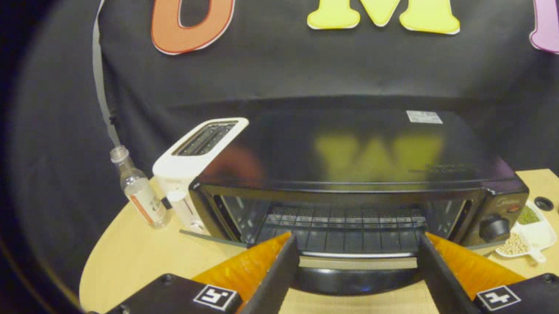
- distance camera to the point at <506, 115>: 0.38 m
- deeper of the toaster oven near <355, 189> and the white toaster near <197, 163>: The white toaster
- camera-to-white divided dish near <532, 235> distance: 0.21 m
- the point at <475, 12> range from camera: 0.30 m
- the point at <253, 24> depth from viewpoint: 0.46 m
- direct distance the point at <425, 250>–the white divided dish near <532, 235>: 0.35 m
- the point at <167, 128> camera range: 0.64 m
- depth reading for the point at <425, 250>: 0.11 m
